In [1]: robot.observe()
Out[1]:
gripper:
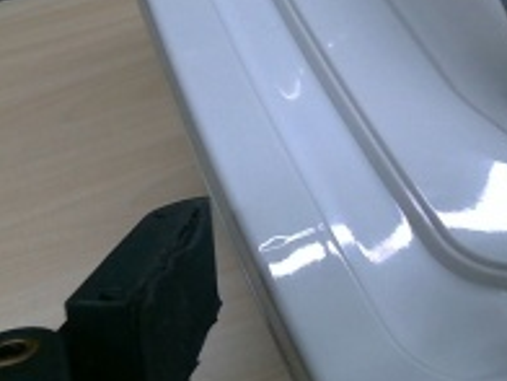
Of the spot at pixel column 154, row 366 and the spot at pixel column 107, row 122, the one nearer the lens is the spot at pixel column 154, row 366.
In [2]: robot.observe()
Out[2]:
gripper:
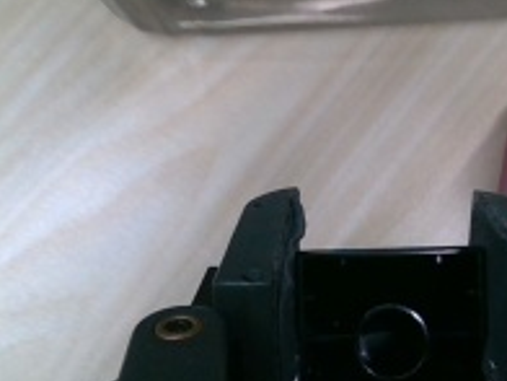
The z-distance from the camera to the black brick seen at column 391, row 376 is 89mm.
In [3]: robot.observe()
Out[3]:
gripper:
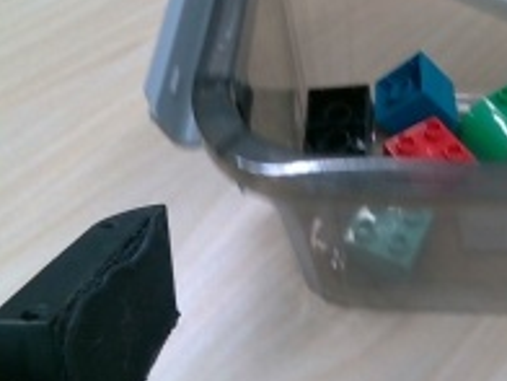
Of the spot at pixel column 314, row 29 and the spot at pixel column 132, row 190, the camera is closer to the spot at pixel column 132, row 190.
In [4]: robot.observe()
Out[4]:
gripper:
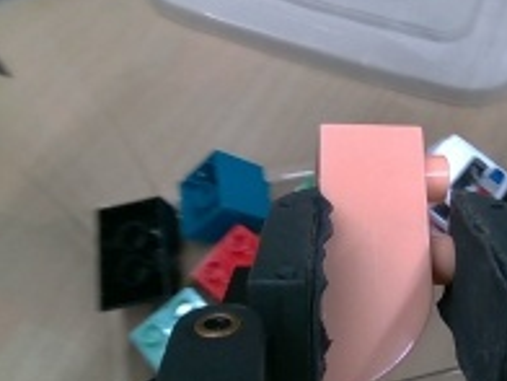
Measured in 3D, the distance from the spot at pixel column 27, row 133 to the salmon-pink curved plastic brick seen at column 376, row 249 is 161mm.
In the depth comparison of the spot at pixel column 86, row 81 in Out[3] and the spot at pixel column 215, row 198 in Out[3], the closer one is the spot at pixel column 215, row 198 in Out[3].
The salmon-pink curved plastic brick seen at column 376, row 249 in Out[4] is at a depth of 108mm.
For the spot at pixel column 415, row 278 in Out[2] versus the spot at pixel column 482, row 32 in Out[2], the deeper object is the spot at pixel column 482, row 32 in Out[2].
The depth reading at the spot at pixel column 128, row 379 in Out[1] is 72mm.
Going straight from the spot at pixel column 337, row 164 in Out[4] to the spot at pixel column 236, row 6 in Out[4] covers 238mm.
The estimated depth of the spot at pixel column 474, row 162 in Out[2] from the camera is 165mm.
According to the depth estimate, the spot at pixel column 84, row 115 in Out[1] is 322mm from the camera.
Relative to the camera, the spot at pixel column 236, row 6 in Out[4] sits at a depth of 334mm.
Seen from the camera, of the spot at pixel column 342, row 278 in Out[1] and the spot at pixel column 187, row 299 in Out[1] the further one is the spot at pixel column 342, row 278 in Out[1].
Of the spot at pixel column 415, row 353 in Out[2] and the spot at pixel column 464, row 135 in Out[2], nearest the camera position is the spot at pixel column 415, row 353 in Out[2].
